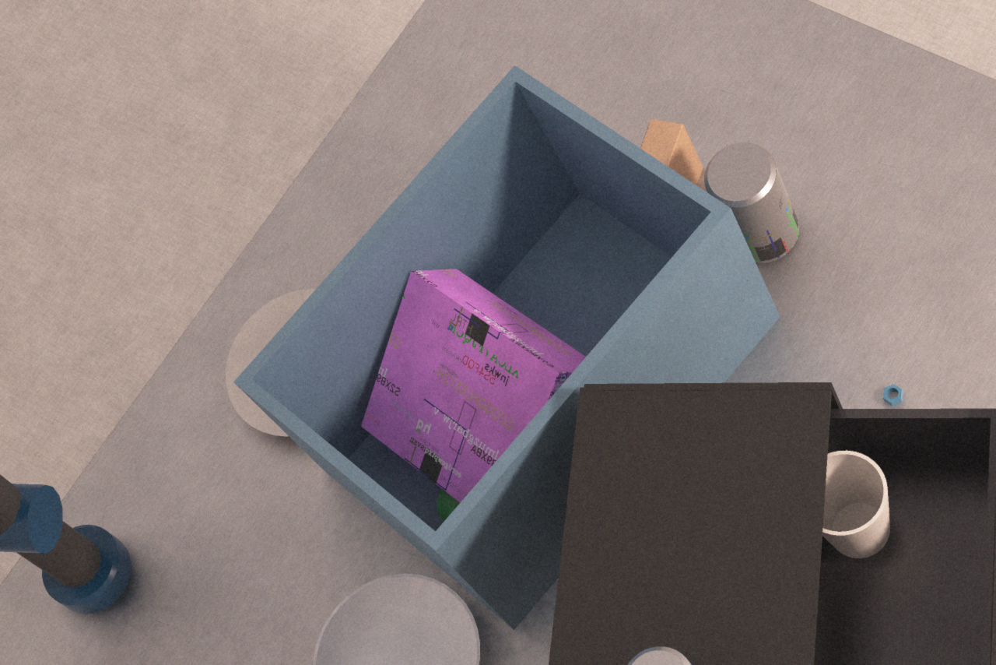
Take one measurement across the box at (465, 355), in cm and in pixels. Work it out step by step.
Real span: about 17.6 cm
Edges: (393, 450), (507, 302)
Span in pixels = sqrt((507 - 393)^2 + (450 - 302)^2) = 187 px
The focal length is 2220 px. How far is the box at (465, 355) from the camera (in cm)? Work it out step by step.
Depth = focal length * real span / span in pixels = 2220 * 17.6 / 187 = 208.9 cm
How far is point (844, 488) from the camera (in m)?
1.810
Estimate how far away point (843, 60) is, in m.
2.158
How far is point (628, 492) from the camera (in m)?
1.779
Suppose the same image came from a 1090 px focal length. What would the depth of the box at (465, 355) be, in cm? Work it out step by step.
Depth = focal length * real span / span in pixels = 1090 * 17.6 / 187 = 102.6 cm
